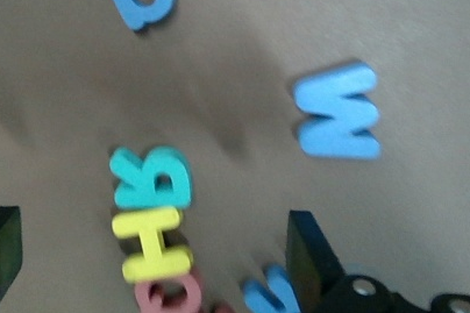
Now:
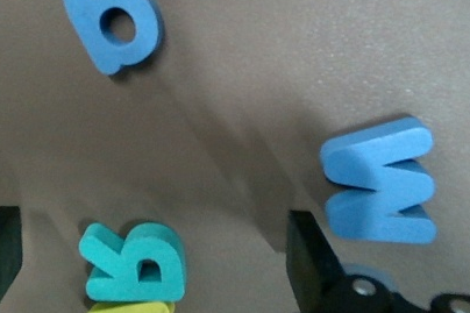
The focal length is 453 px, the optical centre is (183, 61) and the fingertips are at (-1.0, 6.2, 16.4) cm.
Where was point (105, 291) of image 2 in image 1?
[128, 200]
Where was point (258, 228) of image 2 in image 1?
[245, 149]
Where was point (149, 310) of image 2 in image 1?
[163, 213]
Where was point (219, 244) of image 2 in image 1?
[216, 161]
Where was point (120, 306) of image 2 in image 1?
[141, 211]
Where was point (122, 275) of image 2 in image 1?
[142, 187]
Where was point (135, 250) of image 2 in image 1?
[152, 167]
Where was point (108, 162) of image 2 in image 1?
[131, 98]
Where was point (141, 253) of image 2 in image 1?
[157, 169]
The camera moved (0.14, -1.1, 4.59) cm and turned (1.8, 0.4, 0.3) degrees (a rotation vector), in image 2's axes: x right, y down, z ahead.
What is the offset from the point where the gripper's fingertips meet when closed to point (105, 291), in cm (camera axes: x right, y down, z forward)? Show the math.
Same point in image 1: (128, 200)
Lens distortion: small
Corrected for the turn = (128, 200) rotated by (-1.8, -0.4, -0.3) degrees = (125, 216)
Parallax in y = 216 - 291 = -75 px
Pixels from centre = 216 - 61 = 155 px
Depth = (focal length * move down - pixels from centre * move ahead) / parallax = (453 * (-1.1) - 155 * 4.59) / (-75) = (-498.3 - 711.45) / (-75) = -1209.75 / (-75) = 16.1 cm
Right of the camera = (x - centre x) * depth / focal length = (105 - 183) * 16.1 / 453 = -2.8 cm
Down from the camera = (y - centre y) * depth / focal length = (291 - 61) * 16.1 / 453 = 8.2 cm
From the fingertips = (right, down, depth) - fingertips = (-2.8, 8.2, 16.1) - (-1.0, 6.2, 16.4) = (-1.8, 2.0, -0.3) cm
Is that point where the fingertips would close? no
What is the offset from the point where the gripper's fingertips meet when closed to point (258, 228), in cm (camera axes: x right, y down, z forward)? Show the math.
Same point in image 1: (245, 149)
Lens distortion: small
Corrected for the turn = (245, 149) rotated by (-1.8, -0.4, -0.3) degrees = (243, 163)
Parallax in y = 163 - 228 = -65 px
Pixels from centre = 163 - 61 = 102 px
Depth = (focal length * move down - pixels from centre * move ahead) / parallax = (453 * (-1.1) - 102 * 4.59) / (-65) = (-498.3 - 468.18) / (-65) = -966.48 / (-65) = 14.9 cm
Right of the camera = (x - centre x) * depth / focal length = (258 - 183) * 14.9 / 453 = 2.5 cm
Down from the camera = (y - centre y) * depth / focal length = (228 - 61) * 14.9 / 453 = 5.5 cm
From the fingertips = (right, down, depth) - fingertips = (2.5, 5.5, 14.9) - (-1.0, 6.2, 16.4) = (3.5, -0.7, -1.5) cm
Is that point where the fingertips would close? maybe
